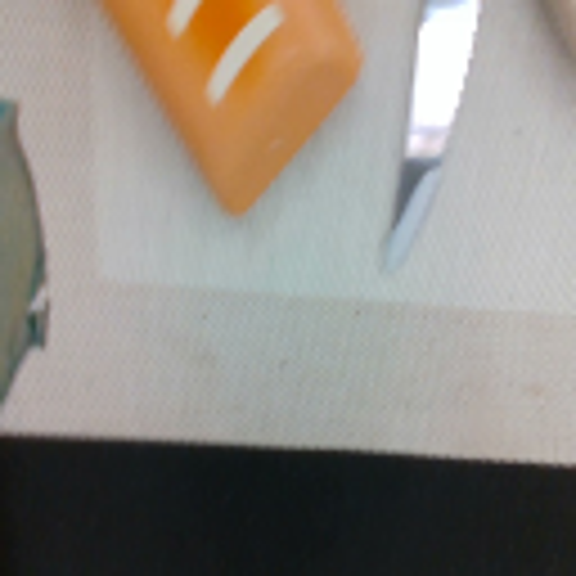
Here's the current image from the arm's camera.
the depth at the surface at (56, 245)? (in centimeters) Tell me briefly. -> About 19.7 cm from the camera.
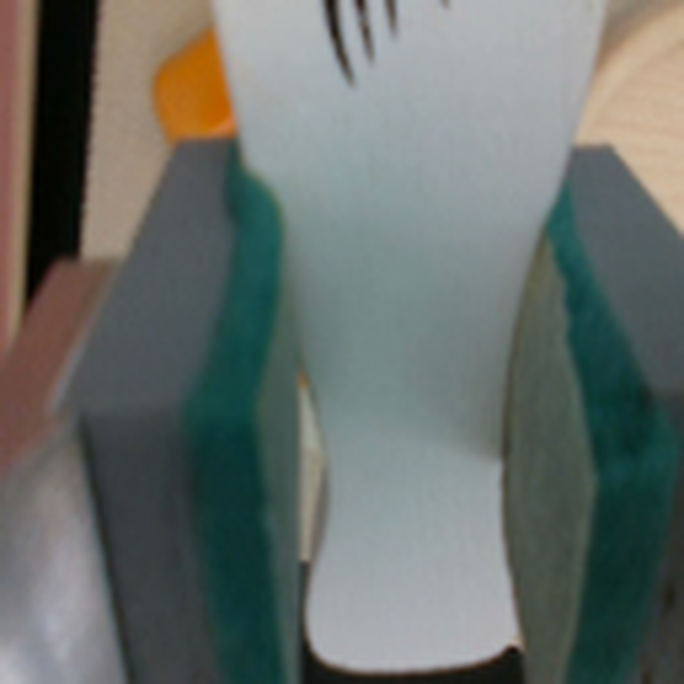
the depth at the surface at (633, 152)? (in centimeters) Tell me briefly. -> About 31.1 cm from the camera.
